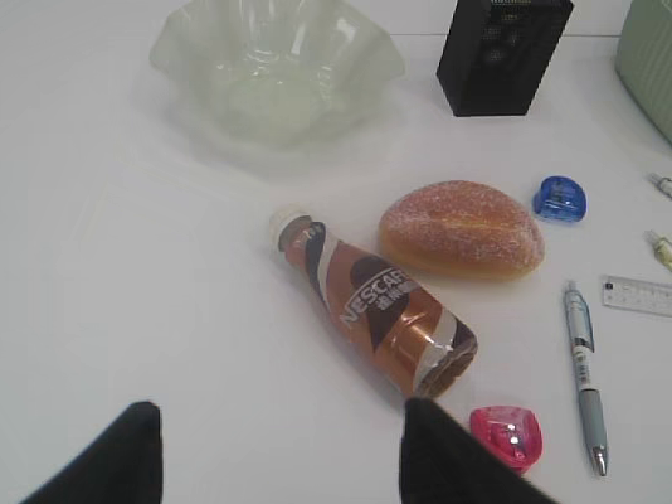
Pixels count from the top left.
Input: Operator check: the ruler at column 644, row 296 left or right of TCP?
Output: right
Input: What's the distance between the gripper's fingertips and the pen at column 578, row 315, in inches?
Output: 15.1 inches
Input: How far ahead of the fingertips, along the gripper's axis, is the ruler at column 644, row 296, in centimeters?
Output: 32.6 centimeters
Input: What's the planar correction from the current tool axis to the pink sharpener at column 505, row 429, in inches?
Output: right 5.4 inches, down 5.6 inches
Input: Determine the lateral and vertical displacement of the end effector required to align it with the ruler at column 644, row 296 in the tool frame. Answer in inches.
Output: right 10.7 inches, down 4.0 inches
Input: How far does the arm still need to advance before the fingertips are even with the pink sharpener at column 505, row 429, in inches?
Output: 8.5 inches
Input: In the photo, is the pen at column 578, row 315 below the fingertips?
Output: no
